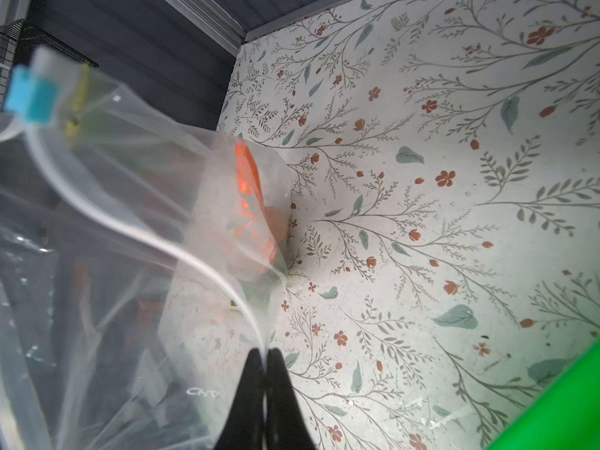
**Question:** what is distance of point x=504, y=409 to the camera
Give it in cm. Round it. Answer in JSON.
**Answer:** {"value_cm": 23}

**Question:** Estimate how far from the lens point x=515, y=46 is. Give it in cm. Round it. Answer in JSON.
**Answer:** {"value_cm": 26}

**Question:** Let me check the distance from point x=413, y=237 to point x=515, y=46. Give it in cm. Round it. Answer in JSON.
**Answer:** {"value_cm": 19}

**Question:** Estimate the camera's range to point x=413, y=237. Give it in cm. Round it. Answer in JSON.
**Answer:** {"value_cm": 29}

